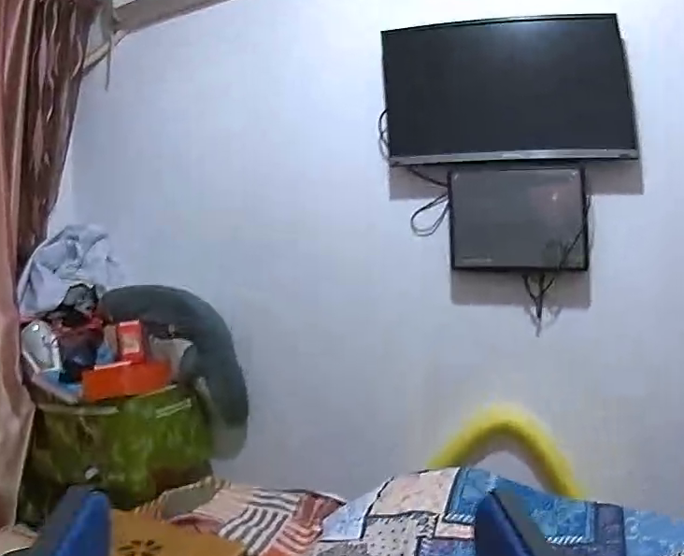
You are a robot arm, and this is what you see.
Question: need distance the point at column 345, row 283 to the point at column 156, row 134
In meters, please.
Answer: approx. 0.9 m

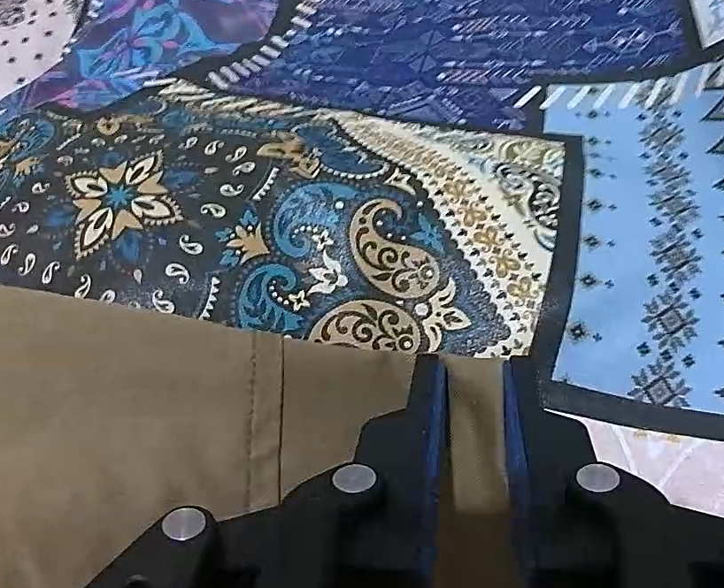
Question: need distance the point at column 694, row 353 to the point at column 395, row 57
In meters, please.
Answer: approx. 0.2 m

